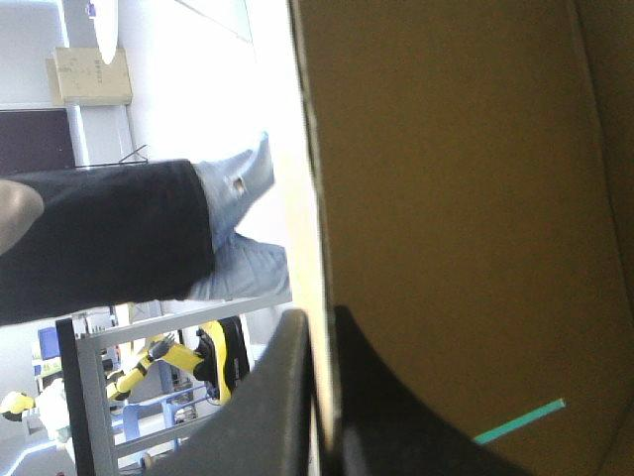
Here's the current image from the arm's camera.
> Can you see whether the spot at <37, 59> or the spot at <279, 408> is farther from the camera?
The spot at <37, 59>.
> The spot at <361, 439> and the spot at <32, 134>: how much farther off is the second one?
407.1 centimetres.
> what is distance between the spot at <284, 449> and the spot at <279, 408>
1.1 centimetres.
